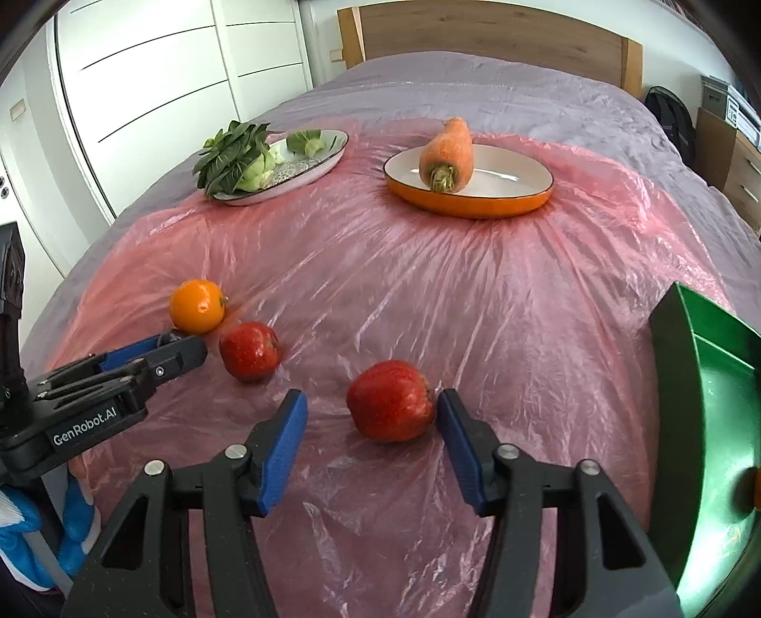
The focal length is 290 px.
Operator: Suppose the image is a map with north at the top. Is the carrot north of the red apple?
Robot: Yes.
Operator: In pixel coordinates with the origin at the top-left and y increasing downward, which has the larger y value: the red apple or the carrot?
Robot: The red apple.
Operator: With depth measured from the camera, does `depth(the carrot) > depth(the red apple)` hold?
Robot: Yes.
